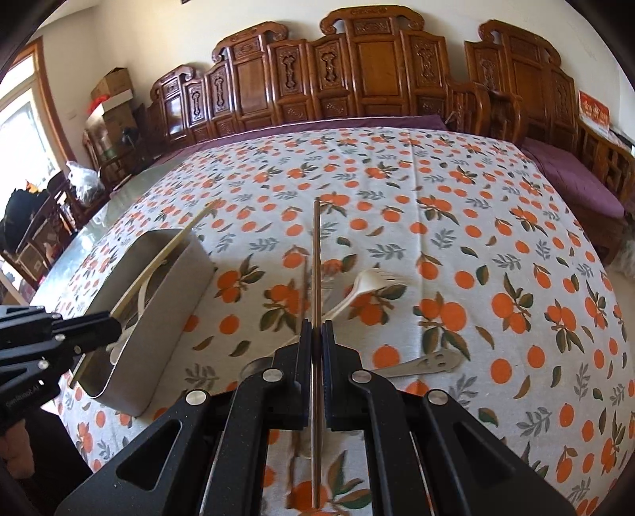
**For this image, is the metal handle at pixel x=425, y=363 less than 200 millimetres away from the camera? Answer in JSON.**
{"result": true}

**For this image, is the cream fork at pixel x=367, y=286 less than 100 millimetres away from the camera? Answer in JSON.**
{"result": false}

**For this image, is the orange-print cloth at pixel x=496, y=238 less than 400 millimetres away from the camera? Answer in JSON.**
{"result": true}

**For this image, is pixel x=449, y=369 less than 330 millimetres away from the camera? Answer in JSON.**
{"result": true}

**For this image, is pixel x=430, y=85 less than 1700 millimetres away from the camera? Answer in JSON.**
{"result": true}

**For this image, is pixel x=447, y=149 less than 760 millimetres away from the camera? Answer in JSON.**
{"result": true}

